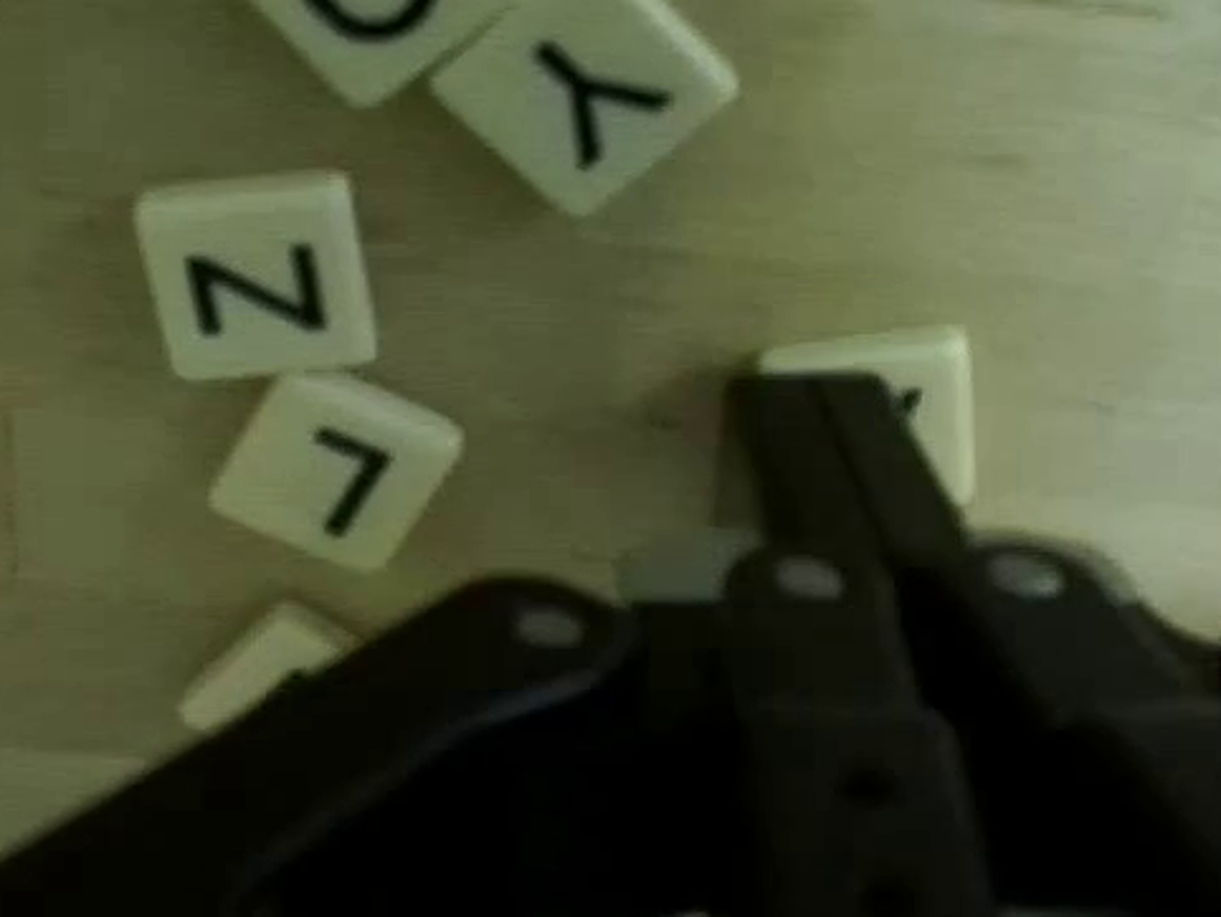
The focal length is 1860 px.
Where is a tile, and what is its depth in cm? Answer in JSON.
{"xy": [588, 84], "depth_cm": 15.4}
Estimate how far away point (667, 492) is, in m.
0.182
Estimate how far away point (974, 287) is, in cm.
16.8
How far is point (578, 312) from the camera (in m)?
0.171
